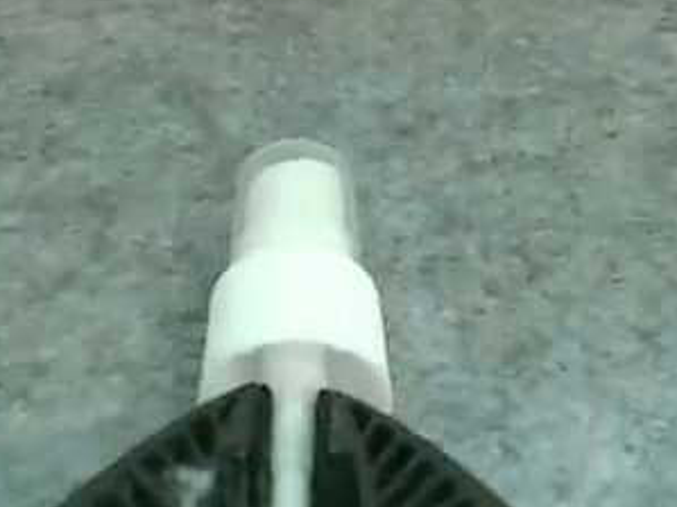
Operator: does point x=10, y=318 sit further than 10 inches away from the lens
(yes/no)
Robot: No.
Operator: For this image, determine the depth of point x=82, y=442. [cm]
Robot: 14 centimeters.
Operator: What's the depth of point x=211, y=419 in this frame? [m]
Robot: 0.11 meters.
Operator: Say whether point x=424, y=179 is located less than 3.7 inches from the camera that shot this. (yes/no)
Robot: No.
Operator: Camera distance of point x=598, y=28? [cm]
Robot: 20 centimeters.
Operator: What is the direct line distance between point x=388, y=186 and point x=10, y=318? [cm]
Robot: 6 centimeters.
